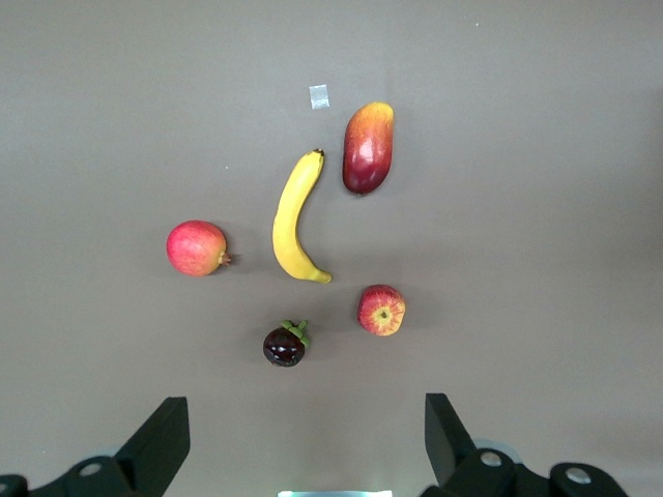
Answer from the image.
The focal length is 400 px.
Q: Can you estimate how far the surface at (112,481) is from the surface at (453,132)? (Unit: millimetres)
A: Around 555 mm.
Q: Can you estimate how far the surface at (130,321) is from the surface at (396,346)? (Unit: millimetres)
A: Around 416 mm.
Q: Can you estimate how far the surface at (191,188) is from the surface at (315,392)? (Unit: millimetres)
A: Around 369 mm.
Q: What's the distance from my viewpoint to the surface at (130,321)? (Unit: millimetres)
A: I'd say 620 mm.
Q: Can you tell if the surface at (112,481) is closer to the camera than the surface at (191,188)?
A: Yes.
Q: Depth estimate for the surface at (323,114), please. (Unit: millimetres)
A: 552 mm, roughly.
